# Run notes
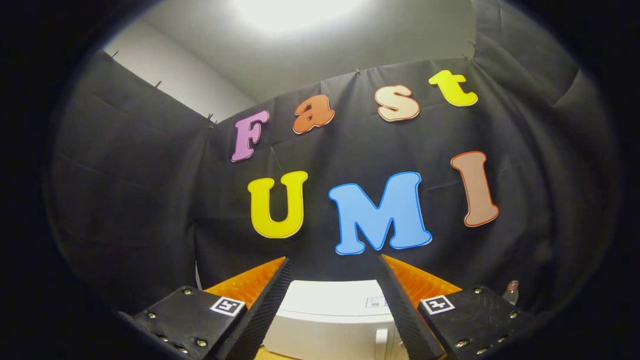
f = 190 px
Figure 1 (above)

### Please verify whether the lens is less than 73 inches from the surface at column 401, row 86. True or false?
true

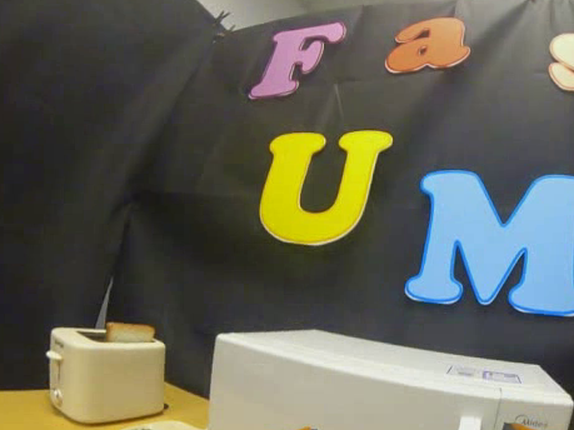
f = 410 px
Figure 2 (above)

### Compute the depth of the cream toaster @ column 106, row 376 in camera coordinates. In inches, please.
about 23.0 inches

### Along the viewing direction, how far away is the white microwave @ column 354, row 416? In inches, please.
about 13.8 inches

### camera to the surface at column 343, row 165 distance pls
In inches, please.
about 34.7 inches

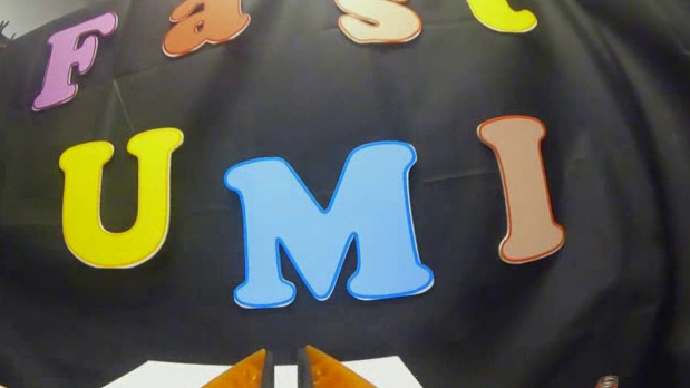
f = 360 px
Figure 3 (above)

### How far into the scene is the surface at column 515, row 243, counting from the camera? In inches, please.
about 22.8 inches

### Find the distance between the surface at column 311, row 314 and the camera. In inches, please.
about 21.7 inches

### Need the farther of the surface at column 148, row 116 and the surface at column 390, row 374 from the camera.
the surface at column 148, row 116

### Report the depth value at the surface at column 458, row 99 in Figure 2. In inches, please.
about 31.9 inches

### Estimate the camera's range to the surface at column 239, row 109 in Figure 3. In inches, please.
about 25.3 inches

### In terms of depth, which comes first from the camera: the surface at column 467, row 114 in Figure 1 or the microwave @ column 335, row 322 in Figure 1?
the microwave @ column 335, row 322 in Figure 1

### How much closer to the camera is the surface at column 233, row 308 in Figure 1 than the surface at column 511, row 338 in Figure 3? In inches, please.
19.2 inches

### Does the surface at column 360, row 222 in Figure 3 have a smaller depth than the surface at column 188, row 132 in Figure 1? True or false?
true

